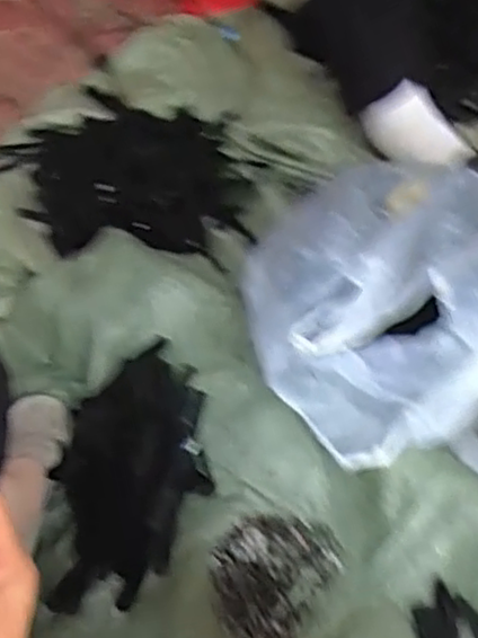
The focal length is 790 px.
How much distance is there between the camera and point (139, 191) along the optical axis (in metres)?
0.992

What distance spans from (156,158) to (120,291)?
0.791 ft

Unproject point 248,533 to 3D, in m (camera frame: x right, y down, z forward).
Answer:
(0.009, 0.219, 0.797)

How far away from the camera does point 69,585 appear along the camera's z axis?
753 millimetres

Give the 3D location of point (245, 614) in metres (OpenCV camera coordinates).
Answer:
(0.006, 0.288, 0.756)

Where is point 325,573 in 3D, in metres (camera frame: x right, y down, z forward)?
(0.086, 0.256, 0.791)

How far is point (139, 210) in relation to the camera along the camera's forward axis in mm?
977

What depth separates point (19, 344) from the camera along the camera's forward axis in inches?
34.35

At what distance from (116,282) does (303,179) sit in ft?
1.061

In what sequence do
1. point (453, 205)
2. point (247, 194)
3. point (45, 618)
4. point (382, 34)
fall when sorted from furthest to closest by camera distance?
point (382, 34)
point (247, 194)
point (453, 205)
point (45, 618)

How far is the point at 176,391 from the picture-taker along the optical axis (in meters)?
0.847

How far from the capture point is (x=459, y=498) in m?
0.787

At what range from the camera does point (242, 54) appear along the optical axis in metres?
1.152

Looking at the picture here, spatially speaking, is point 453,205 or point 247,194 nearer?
point 453,205

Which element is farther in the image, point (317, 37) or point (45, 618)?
point (317, 37)

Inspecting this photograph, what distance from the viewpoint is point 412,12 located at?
1.231 metres

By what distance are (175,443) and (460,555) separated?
29.9 centimetres

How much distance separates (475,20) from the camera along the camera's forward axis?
47.69 inches

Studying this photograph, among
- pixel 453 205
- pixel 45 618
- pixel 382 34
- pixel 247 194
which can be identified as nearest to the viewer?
pixel 45 618

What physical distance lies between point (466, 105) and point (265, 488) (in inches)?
23.96

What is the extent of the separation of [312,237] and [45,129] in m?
0.444

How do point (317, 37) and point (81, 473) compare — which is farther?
point (317, 37)

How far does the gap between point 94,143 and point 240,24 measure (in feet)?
1.064
